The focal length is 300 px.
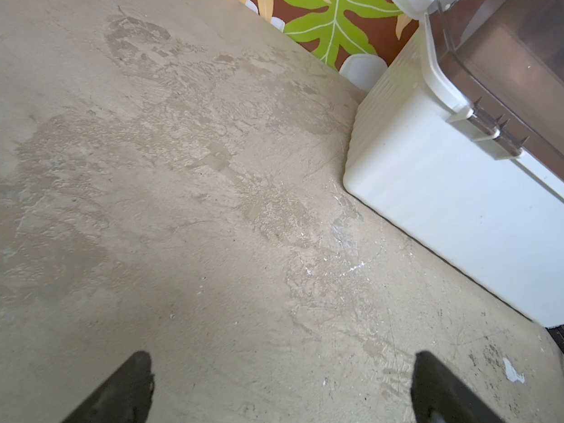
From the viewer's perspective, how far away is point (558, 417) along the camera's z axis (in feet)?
1.030

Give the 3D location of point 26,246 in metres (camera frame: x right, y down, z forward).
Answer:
(-0.137, 0.017, 0.165)

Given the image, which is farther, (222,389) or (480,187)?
(480,187)

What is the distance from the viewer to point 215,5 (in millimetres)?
384

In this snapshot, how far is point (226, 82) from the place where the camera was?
1.038 feet

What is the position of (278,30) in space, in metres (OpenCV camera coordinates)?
(-0.005, -0.250, 0.439)

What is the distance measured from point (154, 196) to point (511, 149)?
259mm

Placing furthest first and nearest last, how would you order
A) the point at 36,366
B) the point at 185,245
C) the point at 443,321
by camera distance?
1. the point at 443,321
2. the point at 185,245
3. the point at 36,366

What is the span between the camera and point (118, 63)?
257 mm

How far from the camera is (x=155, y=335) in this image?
0.174 meters

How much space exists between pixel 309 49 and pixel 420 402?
49.5 centimetres

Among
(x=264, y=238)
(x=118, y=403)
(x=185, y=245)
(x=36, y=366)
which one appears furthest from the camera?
(x=264, y=238)

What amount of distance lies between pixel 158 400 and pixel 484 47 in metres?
0.287

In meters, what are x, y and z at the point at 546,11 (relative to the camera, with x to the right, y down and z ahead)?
(0.164, -0.116, 0.183)

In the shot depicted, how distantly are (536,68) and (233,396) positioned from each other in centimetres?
27.6

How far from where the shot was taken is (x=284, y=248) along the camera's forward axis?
9.76 inches

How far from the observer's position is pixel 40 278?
161mm

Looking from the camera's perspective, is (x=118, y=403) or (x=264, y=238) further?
(x=264, y=238)

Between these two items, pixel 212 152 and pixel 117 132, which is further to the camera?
pixel 212 152

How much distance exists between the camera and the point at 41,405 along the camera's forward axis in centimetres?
14.0

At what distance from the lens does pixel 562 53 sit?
193mm

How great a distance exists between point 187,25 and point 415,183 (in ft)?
0.950

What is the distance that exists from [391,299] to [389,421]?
3.53 inches
